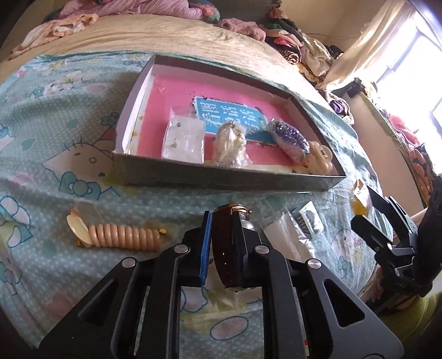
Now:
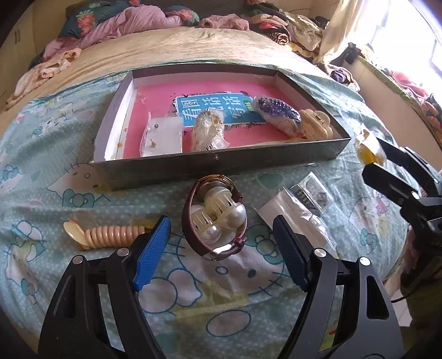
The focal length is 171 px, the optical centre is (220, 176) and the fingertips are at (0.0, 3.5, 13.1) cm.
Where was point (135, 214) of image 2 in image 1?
[151, 217]
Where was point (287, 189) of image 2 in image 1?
[290, 213]
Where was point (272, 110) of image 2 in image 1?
[285, 135]
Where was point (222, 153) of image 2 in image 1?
[246, 172]
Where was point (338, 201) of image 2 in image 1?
[324, 229]
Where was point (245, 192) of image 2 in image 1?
[255, 210]
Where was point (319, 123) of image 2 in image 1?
[323, 157]
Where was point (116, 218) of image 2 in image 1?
[127, 217]
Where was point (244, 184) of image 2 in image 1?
[255, 202]
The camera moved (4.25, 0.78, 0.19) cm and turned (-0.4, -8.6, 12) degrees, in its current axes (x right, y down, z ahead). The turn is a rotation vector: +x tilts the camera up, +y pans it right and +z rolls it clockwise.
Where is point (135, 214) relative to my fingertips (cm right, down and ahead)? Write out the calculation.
In image 1: (151, 217)
Lens distortion: too large to triangulate
Depth ≈ 12.8 cm
Right of the camera ≈ -7.1 cm
Down from the camera ≈ 3.2 cm
From the fingertips = (right, down, depth) - fingertips = (-7.1, 3.2, 12.8) - (0.0, 3.5, 13.1) = (-7.1, -0.3, -0.3) cm
Between the fingers? no
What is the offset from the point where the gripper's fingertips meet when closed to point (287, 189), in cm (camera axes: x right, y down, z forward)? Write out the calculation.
In image 1: (290, 213)
Lens distortion: small
With the camera's turn undone = (290, 213) rotated by (0.4, 8.6, -12) degrees = (329, 195)
Shift in x = 329 - 287 = 42 px
Pixels from centre = 329 - 220 = 109 px
Depth = (focal length · move right - pixels from centre · move ahead) / shift = (171 · 4.25 - 109 · 0.19) / 42 = (726.75 - 20.71) / 42 = 706.04 / 42 = 16.8 cm
Right of the camera ≈ 7.0 cm
Down from the camera ≈ 1.4 cm
From the fingertips = (right, down, depth) - fingertips = (7.0, 1.4, 16.8) - (0.0, 3.5, 13.1) = (7.0, -2.1, 3.7) cm
Between the fingers? no
